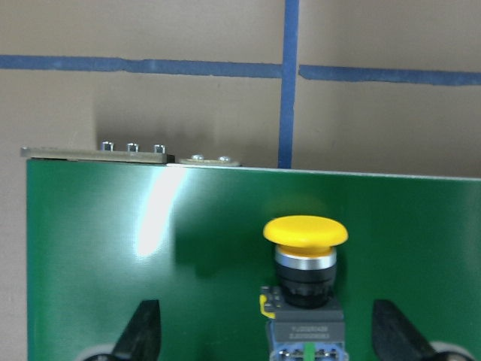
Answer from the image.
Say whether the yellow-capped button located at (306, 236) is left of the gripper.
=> no
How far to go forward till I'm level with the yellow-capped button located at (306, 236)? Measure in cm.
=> Approximately 1.9cm.
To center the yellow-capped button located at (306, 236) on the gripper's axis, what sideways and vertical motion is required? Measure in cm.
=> Right: 2.0cm, up: 2.8cm.
